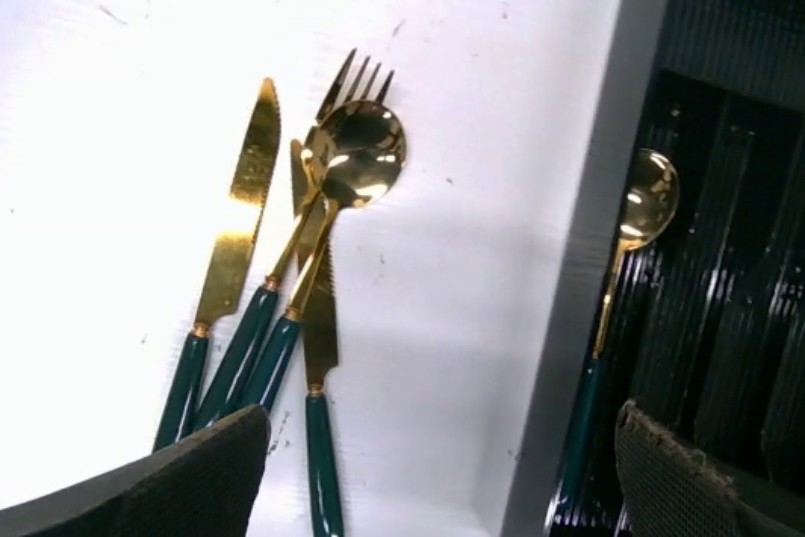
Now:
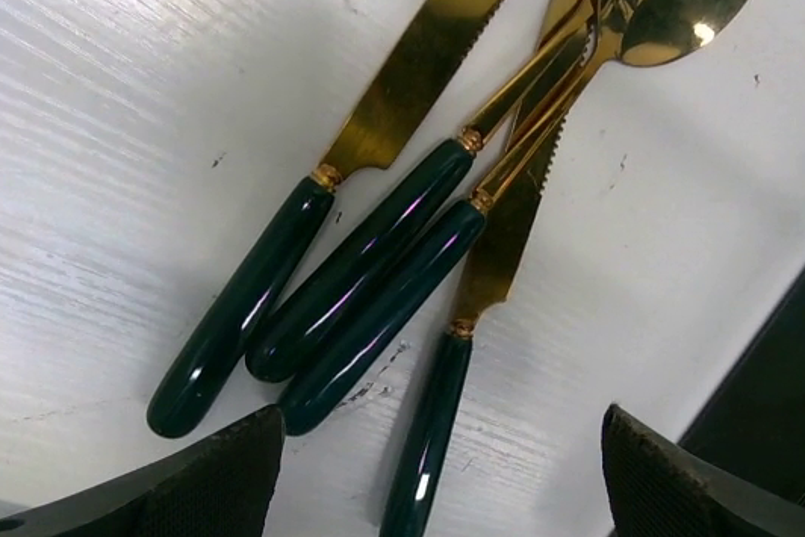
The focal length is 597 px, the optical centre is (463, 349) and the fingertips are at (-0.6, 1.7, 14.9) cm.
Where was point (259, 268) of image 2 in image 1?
[177, 392]
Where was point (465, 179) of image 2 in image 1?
[282, 304]
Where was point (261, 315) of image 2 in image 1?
[188, 418]
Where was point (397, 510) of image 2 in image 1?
[315, 520]
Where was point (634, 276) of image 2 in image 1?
[426, 322]
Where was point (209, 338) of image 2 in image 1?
[163, 440]
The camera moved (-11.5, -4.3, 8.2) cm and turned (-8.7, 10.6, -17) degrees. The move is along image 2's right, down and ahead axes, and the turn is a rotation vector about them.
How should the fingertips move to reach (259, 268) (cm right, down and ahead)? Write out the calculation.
In image 1: (177, 392)
Lens distortion: small
Without the rotation = (177, 392) rotated by (8.7, -10.6, 17) degrees = (37, 187)
Parallax in x = 37 - 259 = -222 px
Pixels from centre = 37 - 463 = -426 px
Depth = (focal length * move right - pixels from centre * move ahead) / parallax = (597 * (-11.5) - (-426) * 8.2) / (-222) = (-6865.5 - (-3493.2)) / (-222) = -3372.3 / (-222) = 15.2 cm
Right of the camera = (x - centre x) * depth / focal length = (259 - 463) * 15.2 / 597 = -5.2 cm
Down from the camera = (y - centre y) * depth / focal length = (268 - 349) * 15.2 / 597 = -2.1 cm
From the fingertips = (right, down, depth) - fingertips = (-5.2, -2.1, 15.2) - (-0.6, 1.7, 14.9) = (-4.6, -3.8, 0.3) cm
Between the fingers? no
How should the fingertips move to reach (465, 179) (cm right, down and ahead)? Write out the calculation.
In image 1: (282, 304)
Lens distortion: small
Without the rotation = (282, 304) rotated by (8.7, -10.6, 17) degrees = (185, 130)
Parallax in x = 185 - 465 = -280 px
Pixels from centre = 185 - 463 = -278 px
Depth = (focal length * move right - pixels from centre * move ahead) / parallax = (597 * (-11.5) - (-278) * 8.2) / (-280) = (-6865.5 - (-2279.6)) / (-280) = -4585.9 / (-280) = 16.4 cm
Right of the camera = (x - centre x) * depth / focal length = (465 - 463) * 16.4 / 597 = 0.1 cm
Down from the camera = (y - centre y) * depth / focal length = (179 - 349) * 16.4 / 597 = -4.7 cm
From the fingertips = (right, down, depth) - fingertips = (0.1, -4.7, 16.4) - (-0.6, 1.7, 14.9) = (0.7, -6.4, 1.5) cm
Between the fingers? no
